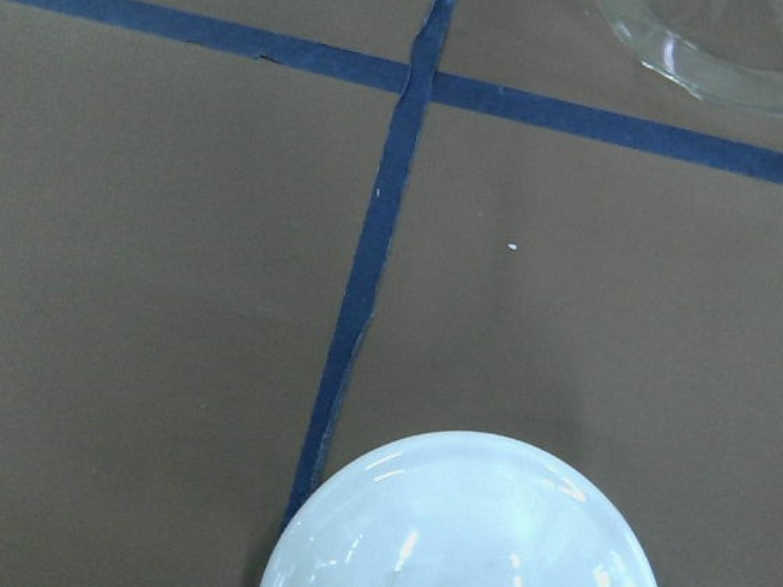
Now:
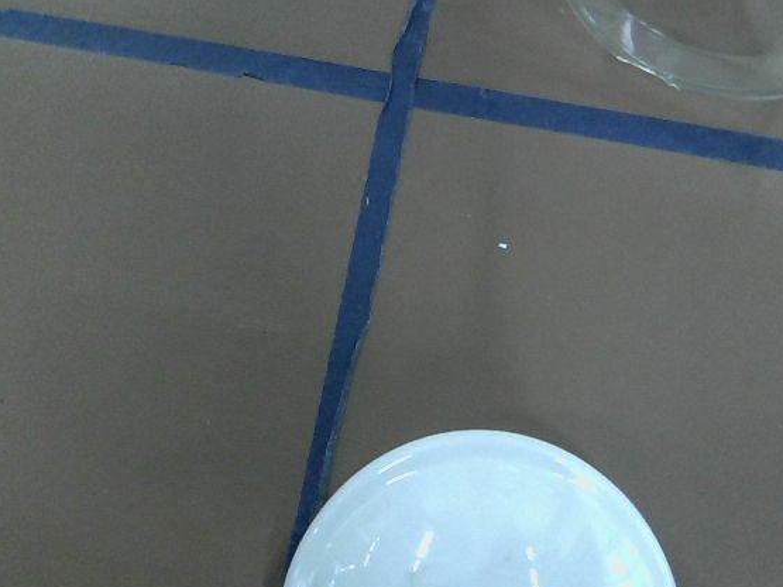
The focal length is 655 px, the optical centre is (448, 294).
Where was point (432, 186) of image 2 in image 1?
[444, 182]
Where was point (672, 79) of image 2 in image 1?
[696, 90]
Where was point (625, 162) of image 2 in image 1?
[642, 170]
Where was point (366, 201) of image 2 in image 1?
[376, 192]
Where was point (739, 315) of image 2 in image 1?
[748, 332]
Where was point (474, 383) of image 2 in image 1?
[475, 384]
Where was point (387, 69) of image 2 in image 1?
[406, 61]
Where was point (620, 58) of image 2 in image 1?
[644, 64]
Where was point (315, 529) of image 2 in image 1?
[298, 522]
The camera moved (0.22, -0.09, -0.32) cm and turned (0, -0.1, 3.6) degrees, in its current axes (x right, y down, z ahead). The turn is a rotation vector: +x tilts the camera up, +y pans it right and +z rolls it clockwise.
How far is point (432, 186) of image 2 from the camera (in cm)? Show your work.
In image 1: (444, 182)
Lens distortion: small
With the camera's turn undone = (444, 182) rotated by (0, 0.1, -3.6) degrees = (438, 182)
Shift in x = 438 - 432 = 6 px, too small to triangulate
Depth ~ 20.4 cm
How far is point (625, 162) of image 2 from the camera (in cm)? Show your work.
In image 1: (642, 170)
Lens distortion: small
With the camera's turn undone = (642, 170) rotated by (0, 0.1, -3.6) degrees = (635, 158)
Shift in x = 635 - 625 = 10 px
Pixels from centre = 635 - 448 = 187 px
Depth = (focal length * move right - pixels from centre * move ahead) / shift = (655 * 0.22 - 187 * (-0.32)) / 10 = (144.1 - (-59.84)) / 10 = 203.94 / 10 = 20.4 cm
